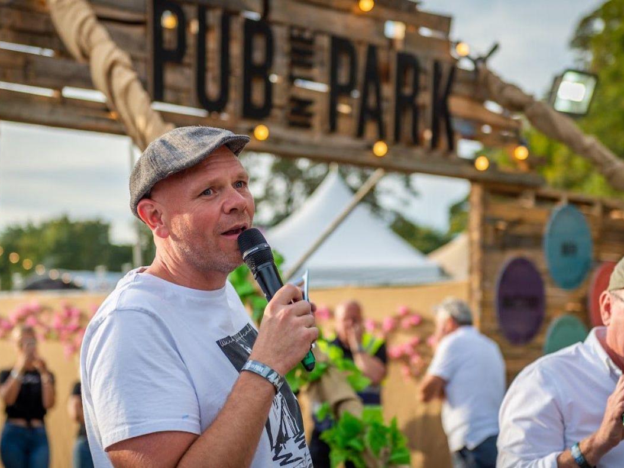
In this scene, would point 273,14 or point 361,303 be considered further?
point 361,303

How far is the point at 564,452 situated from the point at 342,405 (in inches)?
76.0

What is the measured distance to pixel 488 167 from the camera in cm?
676

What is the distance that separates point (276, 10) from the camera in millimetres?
5800

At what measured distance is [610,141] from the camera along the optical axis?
56.6 feet

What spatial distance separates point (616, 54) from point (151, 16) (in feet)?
55.0

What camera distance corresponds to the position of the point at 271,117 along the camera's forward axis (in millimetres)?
5693

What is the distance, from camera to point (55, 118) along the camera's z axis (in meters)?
4.85

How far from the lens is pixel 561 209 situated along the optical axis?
732 centimetres

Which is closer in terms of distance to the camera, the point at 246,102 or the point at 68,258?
the point at 246,102

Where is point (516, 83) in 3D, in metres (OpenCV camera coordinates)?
(1.68, -1.23, 6.85)

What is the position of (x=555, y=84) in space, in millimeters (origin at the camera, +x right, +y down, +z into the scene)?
(1934, -1192, 6658)

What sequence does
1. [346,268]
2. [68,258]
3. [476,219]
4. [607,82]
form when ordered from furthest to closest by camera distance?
[68,258] → [607,82] → [346,268] → [476,219]

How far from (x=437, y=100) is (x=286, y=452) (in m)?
5.11

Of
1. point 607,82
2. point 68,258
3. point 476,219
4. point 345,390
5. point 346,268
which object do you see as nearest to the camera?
point 345,390

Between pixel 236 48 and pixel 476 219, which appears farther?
pixel 476 219

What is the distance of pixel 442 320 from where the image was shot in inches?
214

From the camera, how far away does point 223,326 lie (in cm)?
170

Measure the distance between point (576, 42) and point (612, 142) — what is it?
10713 millimetres

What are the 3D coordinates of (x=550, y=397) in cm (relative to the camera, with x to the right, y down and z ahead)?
(68, 46, 237)

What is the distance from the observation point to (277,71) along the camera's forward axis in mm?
5761

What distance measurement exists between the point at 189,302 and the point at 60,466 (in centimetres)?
873

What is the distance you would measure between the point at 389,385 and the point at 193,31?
376 centimetres
